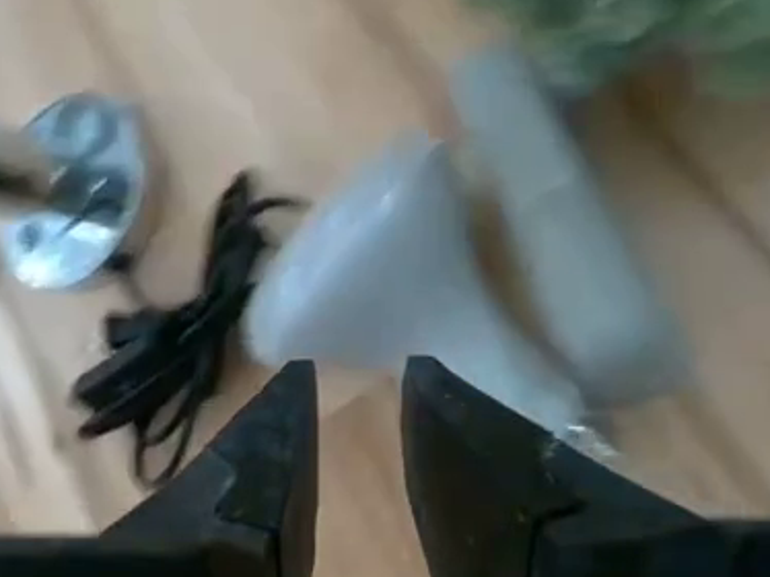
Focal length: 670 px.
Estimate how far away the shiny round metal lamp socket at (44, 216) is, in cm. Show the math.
Actual size ≈ 8.7 cm
Edges: (30, 123), (56, 288)
Apparent size = sqrt((56 - 30)^2 + (288 - 123)^2) = 167 px
Distance = focal length * actual size / apparent size = 670 * 8.7 / 167 = 34.9 cm
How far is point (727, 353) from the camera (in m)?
0.216
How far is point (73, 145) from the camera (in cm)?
33.2
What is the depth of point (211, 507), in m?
0.061
